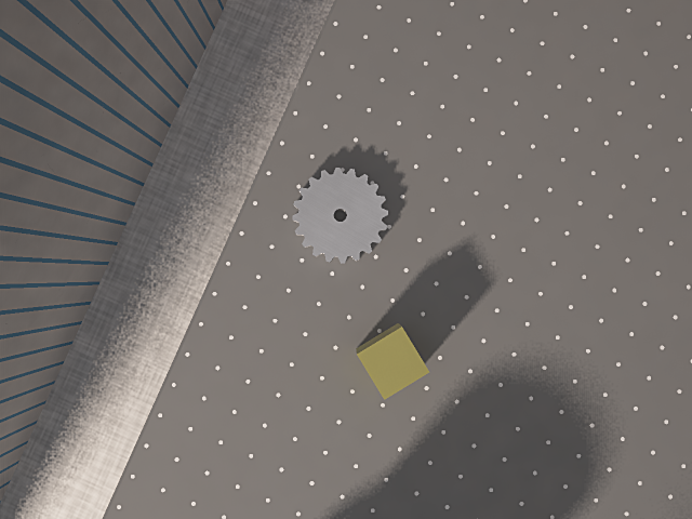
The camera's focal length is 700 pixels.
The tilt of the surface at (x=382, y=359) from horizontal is 0 deg.
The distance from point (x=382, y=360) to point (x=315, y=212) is 4 inches.
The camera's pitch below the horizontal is 89 deg.
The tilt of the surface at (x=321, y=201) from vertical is 90 deg.
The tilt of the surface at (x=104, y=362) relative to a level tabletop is 0 deg.
